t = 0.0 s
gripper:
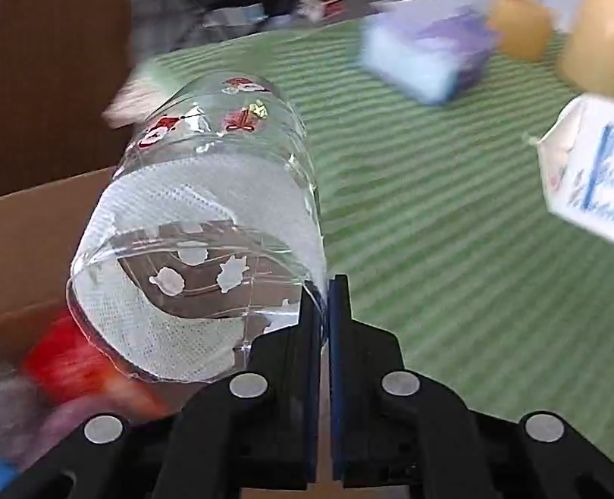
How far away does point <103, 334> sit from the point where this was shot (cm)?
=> 12.0
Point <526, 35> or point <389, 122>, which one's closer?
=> point <389, 122>
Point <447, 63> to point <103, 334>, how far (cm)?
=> 37.9
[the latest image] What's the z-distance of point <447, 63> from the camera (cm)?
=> 38.8
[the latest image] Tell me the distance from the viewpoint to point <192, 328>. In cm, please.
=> 12.4
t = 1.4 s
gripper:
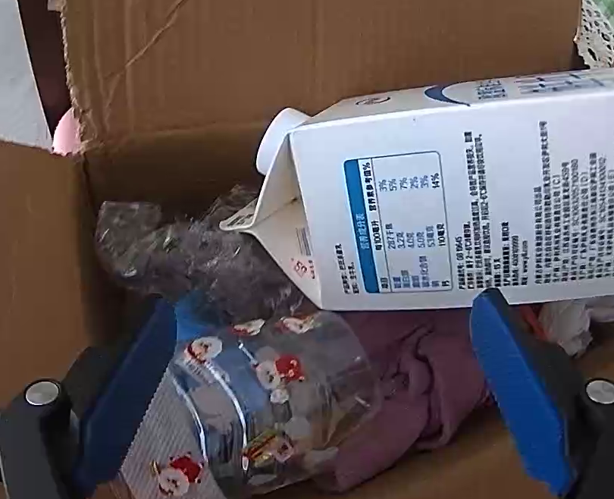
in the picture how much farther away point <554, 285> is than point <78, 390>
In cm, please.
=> 6.9
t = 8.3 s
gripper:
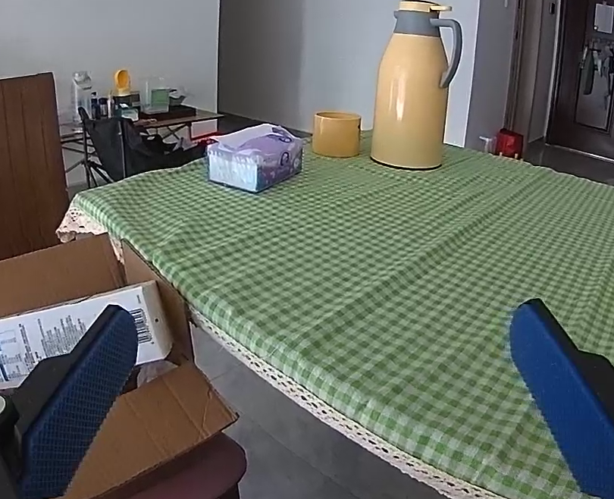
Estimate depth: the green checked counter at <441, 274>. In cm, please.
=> 49.3
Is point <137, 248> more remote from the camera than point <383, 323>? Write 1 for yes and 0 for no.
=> 1
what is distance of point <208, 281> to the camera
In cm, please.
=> 45.8
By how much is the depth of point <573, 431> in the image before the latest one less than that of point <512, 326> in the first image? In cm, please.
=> 19.1
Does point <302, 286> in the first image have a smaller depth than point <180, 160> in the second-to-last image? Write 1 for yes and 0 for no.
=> 1
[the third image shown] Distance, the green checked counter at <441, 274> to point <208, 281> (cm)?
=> 24.5
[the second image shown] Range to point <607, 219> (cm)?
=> 12.6
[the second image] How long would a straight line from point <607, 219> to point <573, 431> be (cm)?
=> 8.7
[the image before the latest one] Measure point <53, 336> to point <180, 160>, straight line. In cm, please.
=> 9.2
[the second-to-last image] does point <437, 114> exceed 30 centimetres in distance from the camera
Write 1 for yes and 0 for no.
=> 0
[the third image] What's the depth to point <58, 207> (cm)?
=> 70.4
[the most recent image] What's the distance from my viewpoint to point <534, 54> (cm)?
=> 379.9
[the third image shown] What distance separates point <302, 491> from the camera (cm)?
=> 104.5
